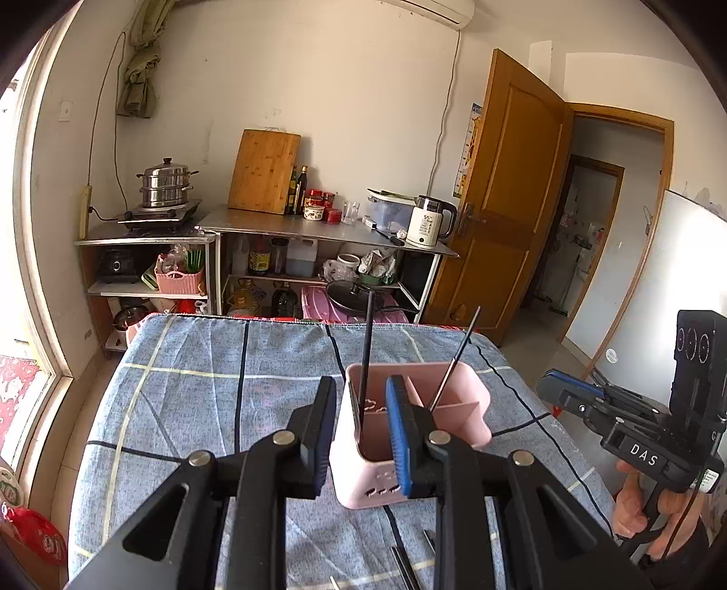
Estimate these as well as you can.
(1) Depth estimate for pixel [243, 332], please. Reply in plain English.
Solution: About 1.6 ft from the camera.
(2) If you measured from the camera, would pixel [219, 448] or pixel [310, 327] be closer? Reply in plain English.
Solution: Pixel [219, 448] sits closer.
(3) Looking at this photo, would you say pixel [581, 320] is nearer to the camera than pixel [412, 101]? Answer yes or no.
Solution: No.
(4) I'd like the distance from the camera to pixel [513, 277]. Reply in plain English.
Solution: I'd estimate 5.5 ft.
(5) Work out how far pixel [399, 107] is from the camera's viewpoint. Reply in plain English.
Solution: About 4.2 ft.
